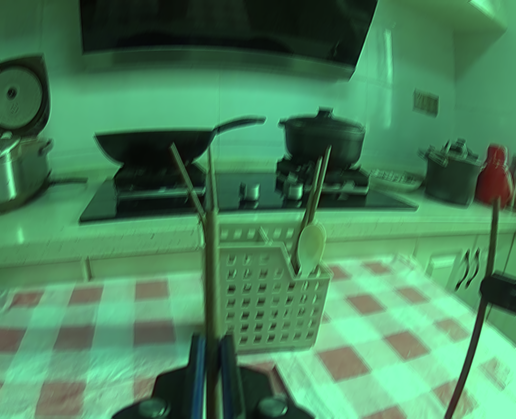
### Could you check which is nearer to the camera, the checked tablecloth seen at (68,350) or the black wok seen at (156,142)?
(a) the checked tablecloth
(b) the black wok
a

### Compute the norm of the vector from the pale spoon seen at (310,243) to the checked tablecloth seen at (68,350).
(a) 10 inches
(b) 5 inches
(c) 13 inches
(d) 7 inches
c

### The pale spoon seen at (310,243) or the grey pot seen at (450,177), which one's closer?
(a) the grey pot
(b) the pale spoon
b

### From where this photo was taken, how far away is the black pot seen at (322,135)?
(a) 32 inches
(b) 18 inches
a

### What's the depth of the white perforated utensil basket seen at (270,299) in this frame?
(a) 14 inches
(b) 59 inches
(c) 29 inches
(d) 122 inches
a

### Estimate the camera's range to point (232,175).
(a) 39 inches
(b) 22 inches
a

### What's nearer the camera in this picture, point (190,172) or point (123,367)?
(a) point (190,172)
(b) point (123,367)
b

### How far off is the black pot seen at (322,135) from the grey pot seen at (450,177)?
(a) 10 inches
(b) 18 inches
b

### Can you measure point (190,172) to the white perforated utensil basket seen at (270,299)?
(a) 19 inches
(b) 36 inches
a

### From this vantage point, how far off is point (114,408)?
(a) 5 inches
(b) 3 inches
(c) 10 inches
c

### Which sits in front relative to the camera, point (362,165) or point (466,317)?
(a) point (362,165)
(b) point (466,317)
b

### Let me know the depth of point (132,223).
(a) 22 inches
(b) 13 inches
a

